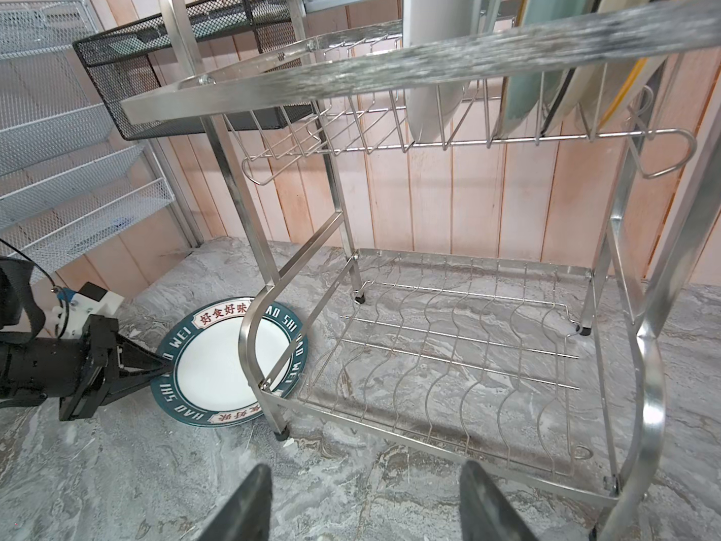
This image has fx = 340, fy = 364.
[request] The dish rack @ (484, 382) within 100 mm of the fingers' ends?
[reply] no
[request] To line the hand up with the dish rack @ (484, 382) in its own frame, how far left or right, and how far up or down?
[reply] right: 137 mm and down: 188 mm
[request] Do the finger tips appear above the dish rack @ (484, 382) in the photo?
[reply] no
